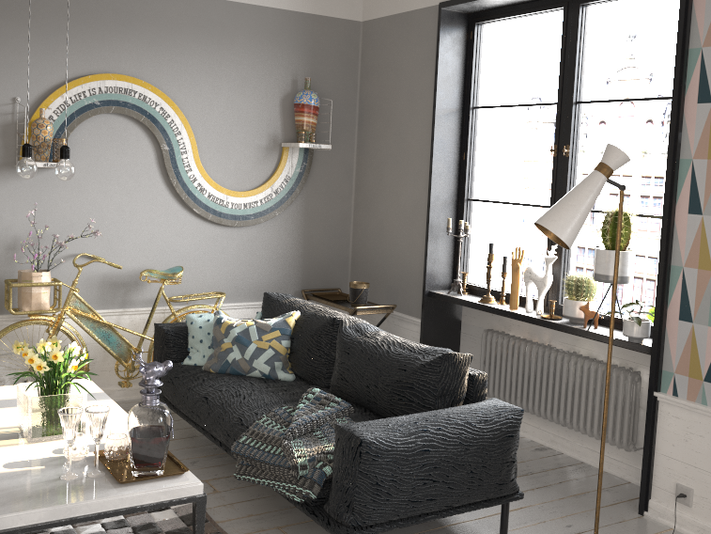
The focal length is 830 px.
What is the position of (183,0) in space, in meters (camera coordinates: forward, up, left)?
(5.27, 1.71, 1.10)

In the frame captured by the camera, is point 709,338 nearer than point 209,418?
Yes

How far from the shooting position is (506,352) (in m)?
5.16

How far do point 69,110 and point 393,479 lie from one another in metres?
3.11

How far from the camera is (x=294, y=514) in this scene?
3785 mm

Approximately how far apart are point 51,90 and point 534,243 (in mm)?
44459

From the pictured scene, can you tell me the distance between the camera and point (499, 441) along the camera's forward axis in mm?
3461

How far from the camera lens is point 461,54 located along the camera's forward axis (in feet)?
17.3

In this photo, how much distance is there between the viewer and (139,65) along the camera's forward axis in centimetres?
518

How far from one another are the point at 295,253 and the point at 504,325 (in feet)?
5.30

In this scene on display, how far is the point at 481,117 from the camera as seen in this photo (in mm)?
5466

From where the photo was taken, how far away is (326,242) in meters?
6.07

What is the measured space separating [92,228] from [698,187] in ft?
11.4

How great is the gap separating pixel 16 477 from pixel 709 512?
2.87m

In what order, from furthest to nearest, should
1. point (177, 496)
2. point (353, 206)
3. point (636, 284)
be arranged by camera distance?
point (636, 284) > point (353, 206) > point (177, 496)

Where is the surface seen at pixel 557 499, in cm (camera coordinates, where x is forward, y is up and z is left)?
(411, -114, -99)

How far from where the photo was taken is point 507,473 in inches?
139

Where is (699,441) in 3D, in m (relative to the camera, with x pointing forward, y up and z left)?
(3.75, -0.78, -1.53)

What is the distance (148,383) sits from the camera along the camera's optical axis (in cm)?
278

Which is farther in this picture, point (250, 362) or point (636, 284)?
point (636, 284)

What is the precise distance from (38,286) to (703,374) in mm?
3544

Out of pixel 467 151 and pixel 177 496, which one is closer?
pixel 177 496

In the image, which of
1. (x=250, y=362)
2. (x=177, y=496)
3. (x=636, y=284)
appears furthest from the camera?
(x=636, y=284)
